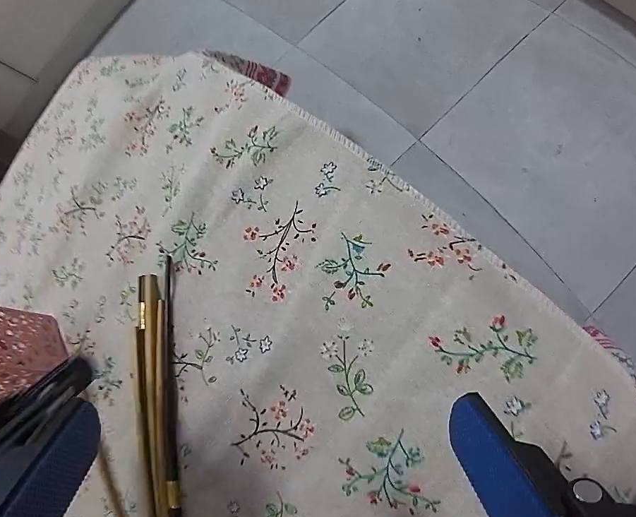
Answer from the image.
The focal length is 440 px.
What's the depth to the spot at (210,378)? A rough figure will do. Spell it out.
twenty-six centimetres
What is the distance between the camera and the spot at (552,135)? A rough figure will do. Spell it out.
forty-six centimetres
How much distance separates the camera from the spot at (431,212)? A rough figure will do. Spell it out.
twenty-four centimetres
For the spot at (143,482) and the spot at (404,107), which is farther from the camera?
the spot at (404,107)
Checking: how far is the spot at (292,417) from my camera right now? A rough figure will do. Spell it out.
twenty-four centimetres
How far does the spot at (70,305) lie from the point of view of this shot? A rough figure will do. Spell it out.
thirty-six centimetres
